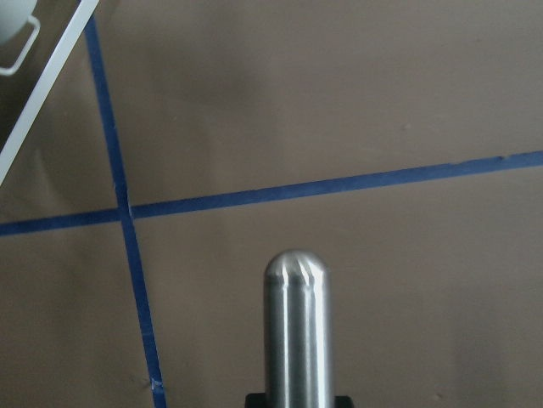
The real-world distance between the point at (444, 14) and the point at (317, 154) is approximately 12 centimetres.
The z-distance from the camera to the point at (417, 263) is 27 centimetres.
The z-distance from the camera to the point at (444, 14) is 25 centimetres.
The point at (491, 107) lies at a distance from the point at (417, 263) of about 11 centimetres.
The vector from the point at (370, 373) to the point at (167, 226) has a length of 18 centimetres.
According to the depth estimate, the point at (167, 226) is 29 centimetres from the camera.
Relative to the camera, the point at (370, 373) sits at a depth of 28 centimetres.
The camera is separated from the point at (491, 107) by 26 centimetres.
